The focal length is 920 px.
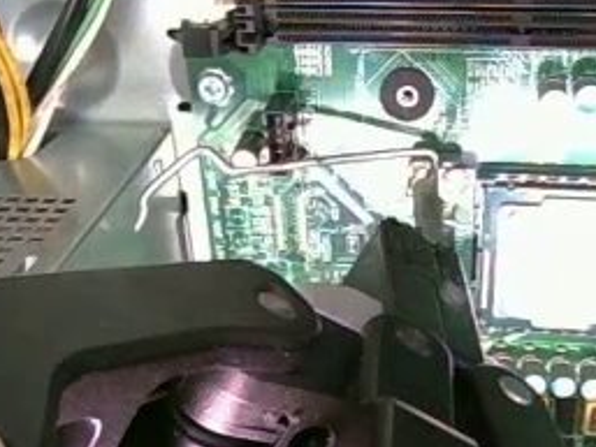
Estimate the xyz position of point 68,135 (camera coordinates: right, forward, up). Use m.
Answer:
(-0.055, 0.229, 0.021)

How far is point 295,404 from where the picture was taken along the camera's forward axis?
0.112 meters

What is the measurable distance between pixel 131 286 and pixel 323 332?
30mm

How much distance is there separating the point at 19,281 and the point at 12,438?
0.081ft

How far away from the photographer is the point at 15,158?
0.219 meters

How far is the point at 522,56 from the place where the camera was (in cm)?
19.7

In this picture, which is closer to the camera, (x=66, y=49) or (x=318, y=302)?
(x=318, y=302)

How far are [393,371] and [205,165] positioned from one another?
0.121m

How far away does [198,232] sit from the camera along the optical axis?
0.242m

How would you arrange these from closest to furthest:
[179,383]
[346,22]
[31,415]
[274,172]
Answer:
[31,415] → [179,383] → [346,22] → [274,172]

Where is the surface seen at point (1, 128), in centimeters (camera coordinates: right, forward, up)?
(-6.6, 21.1, 2.1)

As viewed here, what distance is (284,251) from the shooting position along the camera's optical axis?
231 mm

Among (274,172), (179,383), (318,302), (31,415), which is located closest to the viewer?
(31,415)

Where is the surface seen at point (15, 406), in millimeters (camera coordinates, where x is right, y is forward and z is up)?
(-24, 78, -16)

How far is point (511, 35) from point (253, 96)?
59 millimetres

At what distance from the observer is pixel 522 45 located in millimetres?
190

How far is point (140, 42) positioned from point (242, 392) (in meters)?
0.132

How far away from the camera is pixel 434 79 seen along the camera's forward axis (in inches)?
7.99

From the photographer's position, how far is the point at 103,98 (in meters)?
0.230

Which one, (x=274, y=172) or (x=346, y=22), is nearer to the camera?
(x=346, y=22)

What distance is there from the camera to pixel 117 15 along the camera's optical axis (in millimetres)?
220

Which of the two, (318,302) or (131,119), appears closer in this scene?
(318,302)

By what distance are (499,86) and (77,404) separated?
137mm
